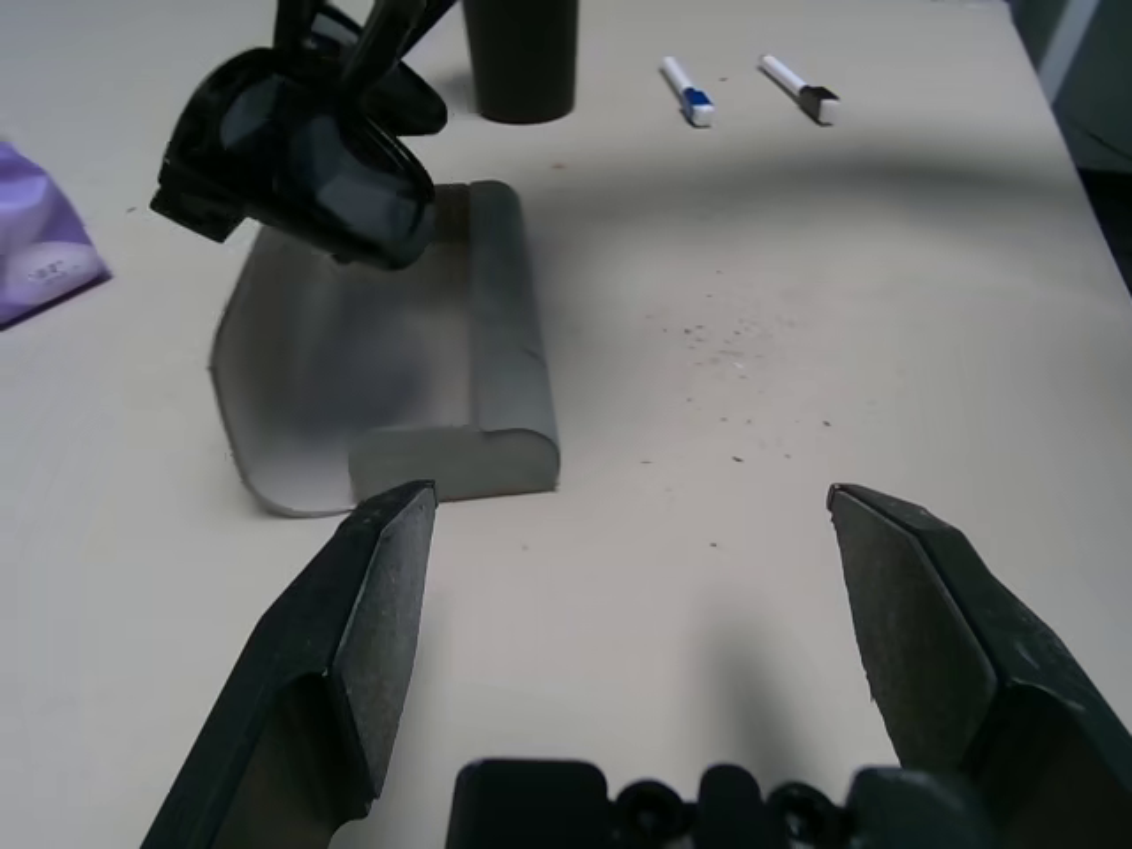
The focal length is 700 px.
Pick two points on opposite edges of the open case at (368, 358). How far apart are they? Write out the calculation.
Actual size ~ 9.4 cm
Endpoints: (213, 384), (539, 330)
Size in the image = sqrt((539 - 213)**2 + (384 - 330)**2) = 330 px
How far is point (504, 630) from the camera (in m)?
0.163
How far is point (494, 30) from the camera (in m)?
0.362
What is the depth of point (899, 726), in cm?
9.3
